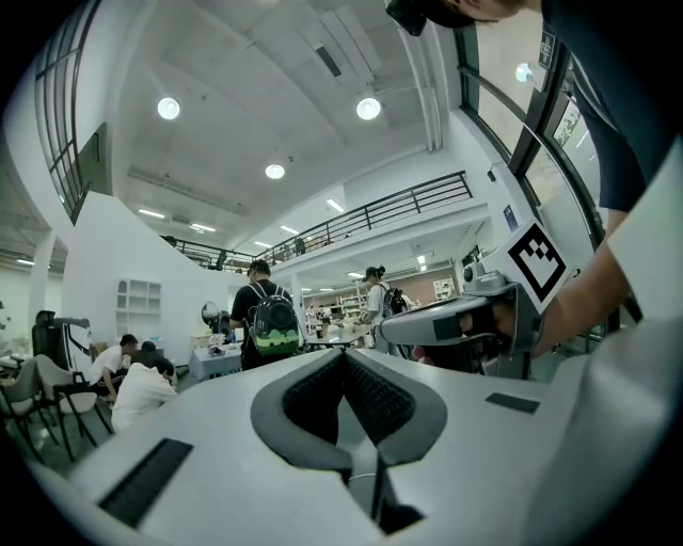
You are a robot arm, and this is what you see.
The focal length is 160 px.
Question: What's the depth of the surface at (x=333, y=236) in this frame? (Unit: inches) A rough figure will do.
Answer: Around 208 in

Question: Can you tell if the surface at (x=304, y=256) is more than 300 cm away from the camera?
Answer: Yes

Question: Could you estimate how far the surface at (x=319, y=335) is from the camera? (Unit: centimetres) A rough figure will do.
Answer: Around 229 cm

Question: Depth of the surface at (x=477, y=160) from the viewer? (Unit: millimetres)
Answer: Around 2538 mm

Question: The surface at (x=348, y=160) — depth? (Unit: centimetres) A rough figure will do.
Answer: Around 513 cm

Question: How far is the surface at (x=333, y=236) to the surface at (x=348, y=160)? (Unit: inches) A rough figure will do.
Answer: Around 112 in

